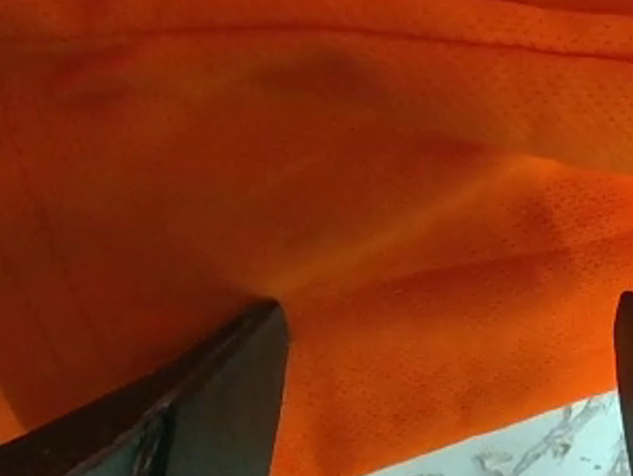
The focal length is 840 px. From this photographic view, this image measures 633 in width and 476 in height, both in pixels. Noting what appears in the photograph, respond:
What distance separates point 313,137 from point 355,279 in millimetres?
32

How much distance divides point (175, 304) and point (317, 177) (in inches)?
1.24

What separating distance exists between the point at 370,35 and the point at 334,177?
0.026 metres

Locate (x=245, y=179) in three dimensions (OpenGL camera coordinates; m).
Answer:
(-0.010, 0.009, -0.129)

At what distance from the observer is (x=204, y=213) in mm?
131

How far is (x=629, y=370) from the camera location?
0.131 metres

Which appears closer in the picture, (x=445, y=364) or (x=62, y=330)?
(x=62, y=330)

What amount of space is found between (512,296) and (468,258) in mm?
13

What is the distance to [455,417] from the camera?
17.3 centimetres

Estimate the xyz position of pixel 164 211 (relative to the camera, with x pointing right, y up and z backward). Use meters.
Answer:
(-0.022, 0.004, -0.129)

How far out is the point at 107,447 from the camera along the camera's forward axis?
0.087 m

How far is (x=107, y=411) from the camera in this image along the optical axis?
10.0 centimetres

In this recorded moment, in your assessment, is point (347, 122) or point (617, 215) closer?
point (347, 122)

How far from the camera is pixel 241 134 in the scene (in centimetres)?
12.5

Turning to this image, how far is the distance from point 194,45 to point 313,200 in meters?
0.032

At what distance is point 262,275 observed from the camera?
0.140 metres

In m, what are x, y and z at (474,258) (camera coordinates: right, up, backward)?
(0.030, -0.004, -0.154)

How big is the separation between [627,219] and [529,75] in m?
0.055

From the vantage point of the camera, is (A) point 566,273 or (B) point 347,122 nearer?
(B) point 347,122

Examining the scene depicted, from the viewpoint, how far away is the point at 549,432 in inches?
7.62

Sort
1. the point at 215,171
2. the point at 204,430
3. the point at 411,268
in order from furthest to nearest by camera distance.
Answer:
the point at 411,268 > the point at 215,171 > the point at 204,430

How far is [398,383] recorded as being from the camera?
0.164m

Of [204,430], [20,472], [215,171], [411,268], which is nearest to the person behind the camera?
[20,472]
